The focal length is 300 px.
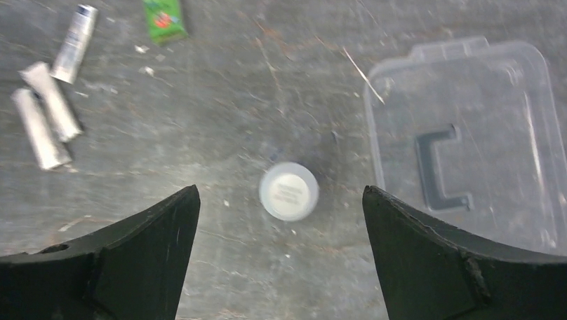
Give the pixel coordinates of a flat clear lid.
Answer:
(471,139)

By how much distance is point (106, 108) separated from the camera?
1.018 ft

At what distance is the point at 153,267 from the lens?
9.7cm

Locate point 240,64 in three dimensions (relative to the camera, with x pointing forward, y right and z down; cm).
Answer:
(31.0, -4.4, -9.8)

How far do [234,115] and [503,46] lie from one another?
0.282 m

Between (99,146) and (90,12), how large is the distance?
14.1cm

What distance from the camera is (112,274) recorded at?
2.91 inches

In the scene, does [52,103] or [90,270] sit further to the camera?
[52,103]

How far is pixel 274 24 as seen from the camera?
1.020 ft

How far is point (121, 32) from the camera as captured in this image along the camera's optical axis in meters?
0.314

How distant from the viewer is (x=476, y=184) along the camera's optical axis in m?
0.298

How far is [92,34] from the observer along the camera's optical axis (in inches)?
12.38

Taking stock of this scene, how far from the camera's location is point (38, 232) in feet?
1.001

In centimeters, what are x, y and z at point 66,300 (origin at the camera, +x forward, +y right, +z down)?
(5.9, -4.2, 2.7)

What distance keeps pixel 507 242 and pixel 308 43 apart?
27.9 centimetres

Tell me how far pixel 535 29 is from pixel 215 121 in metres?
0.339

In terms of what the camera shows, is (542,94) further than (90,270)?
Yes
